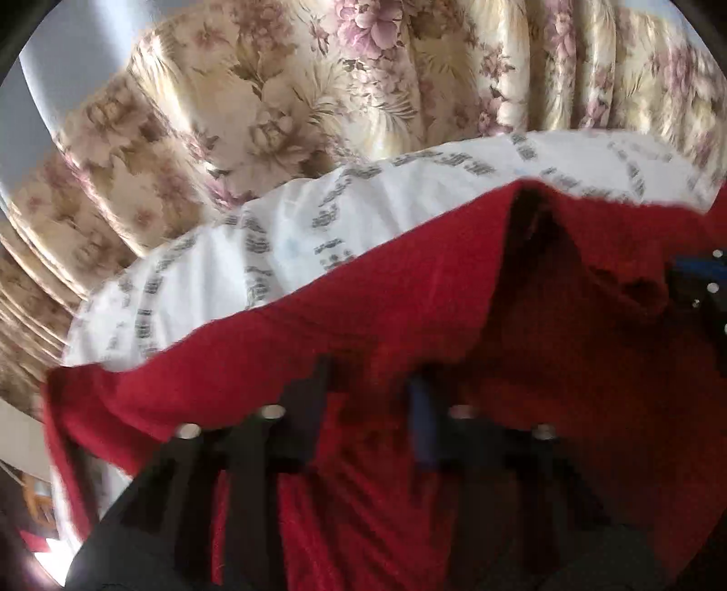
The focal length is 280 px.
the surface at column 224, row 266 depth estimate	20.6 centimetres.
the surface at column 381, row 438 → the surface at column 480, row 177 length	20.5 centimetres.
range the surface at column 260, row 269 to the surface at column 412, row 195	12.6 centimetres.
the surface at column 412, row 195 distance to camera	20.3 centimetres.
which farther the surface at column 400, row 391 vs the surface at column 480, row 177	The surface at column 480, row 177.
the surface at column 381, row 438 vs the surface at column 572, row 149 closest	The surface at column 381, row 438.
the surface at column 224, row 266 to the surface at column 572, row 149 straight line	35.9 centimetres.
the surface at column 260, row 269 z-depth	19.3 centimetres.
